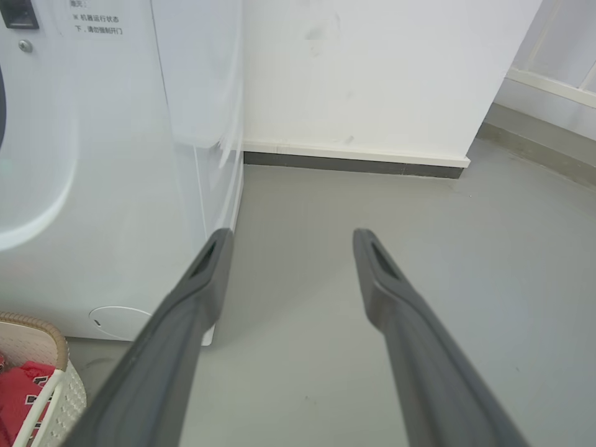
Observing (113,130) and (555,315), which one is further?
(555,315)

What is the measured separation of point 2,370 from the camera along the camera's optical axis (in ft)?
1.319

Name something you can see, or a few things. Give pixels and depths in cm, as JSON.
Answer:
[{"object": "white wall", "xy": [377, 74], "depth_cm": 78.8}, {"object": "washing machine", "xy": [110, 187], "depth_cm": 27.0}, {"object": "basket", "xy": [51, 338], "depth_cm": 36.4}]

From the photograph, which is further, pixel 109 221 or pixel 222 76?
pixel 222 76

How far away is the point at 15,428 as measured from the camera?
1.156 ft

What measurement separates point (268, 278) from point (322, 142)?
0.466 m

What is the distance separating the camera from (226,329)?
1.796 ft

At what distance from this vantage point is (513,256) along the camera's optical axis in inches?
29.93

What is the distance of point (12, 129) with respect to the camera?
0.251 meters

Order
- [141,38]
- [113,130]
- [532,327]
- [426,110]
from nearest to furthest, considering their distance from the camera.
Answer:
[141,38] → [113,130] → [532,327] → [426,110]

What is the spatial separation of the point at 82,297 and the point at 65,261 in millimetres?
74

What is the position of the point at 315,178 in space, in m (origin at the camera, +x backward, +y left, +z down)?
(-0.928, -0.053, -0.137)

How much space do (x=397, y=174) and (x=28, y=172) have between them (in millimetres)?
910

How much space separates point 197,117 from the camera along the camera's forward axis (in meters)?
0.313

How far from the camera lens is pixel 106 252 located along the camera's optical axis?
33.2cm

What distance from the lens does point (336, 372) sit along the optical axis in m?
0.513

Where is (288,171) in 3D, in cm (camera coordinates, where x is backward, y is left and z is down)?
(-94.8, 2.9, -16.2)

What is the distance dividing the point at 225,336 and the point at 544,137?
1365 mm
